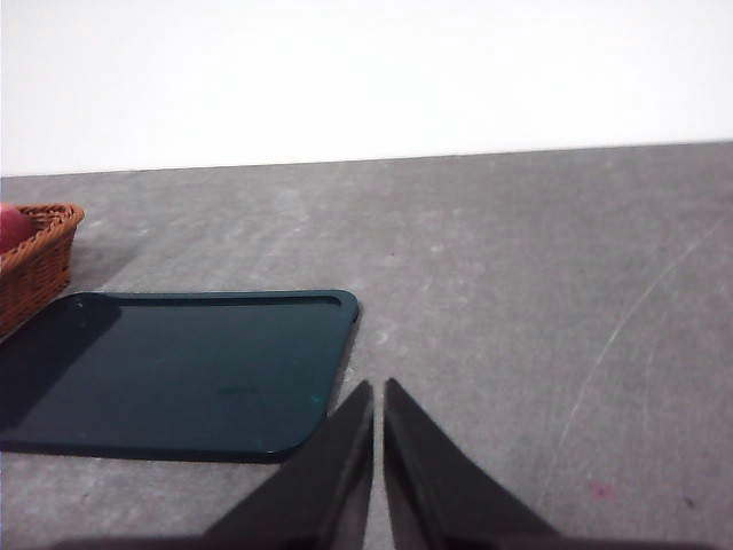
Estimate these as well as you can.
teleop check: sideways distance from claw to the brown wicker basket at x=34, y=268?
Answer:
left 28.1 cm
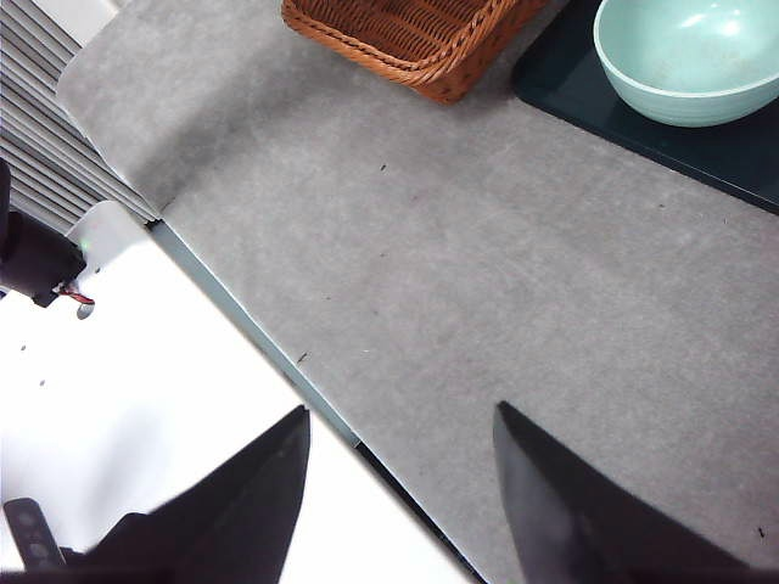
teleop check: sideways distance from claw to the brown wicker basket at x=431, y=37?
Answer:
right 2.6 cm
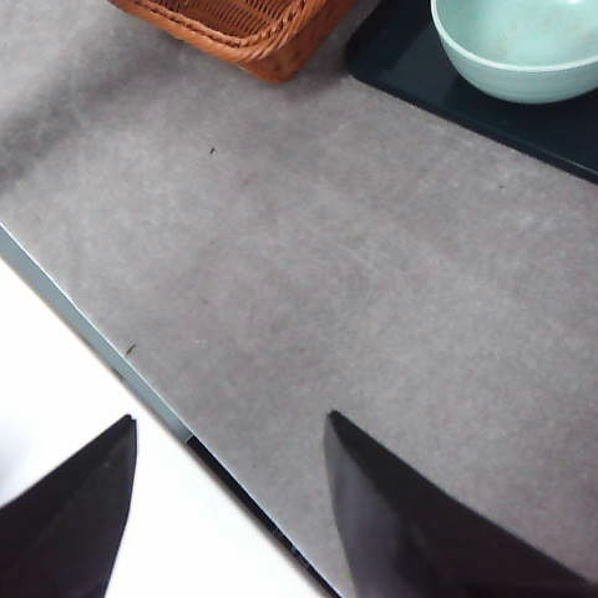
teleop check: sideways distance from claw to the teal bowl at x=523, y=50?
Answer:
right 18.2 cm
